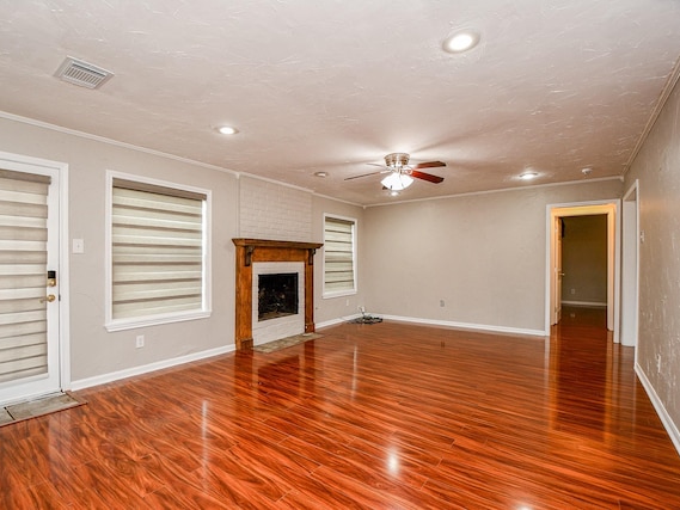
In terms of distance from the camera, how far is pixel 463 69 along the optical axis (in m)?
2.30

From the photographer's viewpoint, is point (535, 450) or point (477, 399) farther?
point (477, 399)

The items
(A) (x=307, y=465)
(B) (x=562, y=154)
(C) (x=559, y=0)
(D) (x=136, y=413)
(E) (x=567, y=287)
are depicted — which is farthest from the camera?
(E) (x=567, y=287)

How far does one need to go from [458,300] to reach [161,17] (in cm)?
625

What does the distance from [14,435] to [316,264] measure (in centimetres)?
468

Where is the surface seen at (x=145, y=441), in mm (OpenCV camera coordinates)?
(-1348, 1288, 2414)

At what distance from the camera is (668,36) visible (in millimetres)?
2013

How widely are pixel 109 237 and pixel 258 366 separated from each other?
2.15 m

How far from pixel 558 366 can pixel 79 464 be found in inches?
185

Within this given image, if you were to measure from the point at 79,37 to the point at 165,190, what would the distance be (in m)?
2.32

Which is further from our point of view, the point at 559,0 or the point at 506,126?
the point at 506,126

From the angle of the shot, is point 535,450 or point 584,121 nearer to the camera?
point 535,450

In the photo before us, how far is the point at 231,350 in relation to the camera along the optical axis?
4.84m

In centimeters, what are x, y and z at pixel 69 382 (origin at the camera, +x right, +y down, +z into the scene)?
(-255, 121, 327)

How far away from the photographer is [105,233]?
3.56m

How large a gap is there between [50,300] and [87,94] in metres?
1.88

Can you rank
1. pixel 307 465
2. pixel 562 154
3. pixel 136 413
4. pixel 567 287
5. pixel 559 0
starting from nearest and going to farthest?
pixel 559 0
pixel 307 465
pixel 136 413
pixel 562 154
pixel 567 287

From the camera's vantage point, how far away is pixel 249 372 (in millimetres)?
3967

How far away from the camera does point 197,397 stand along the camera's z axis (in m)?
3.21

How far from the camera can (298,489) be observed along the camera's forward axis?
1.96 metres

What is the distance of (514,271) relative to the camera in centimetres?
627

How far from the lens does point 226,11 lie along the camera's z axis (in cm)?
173

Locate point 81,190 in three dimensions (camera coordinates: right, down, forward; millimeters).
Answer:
(-2524, -630, 3386)
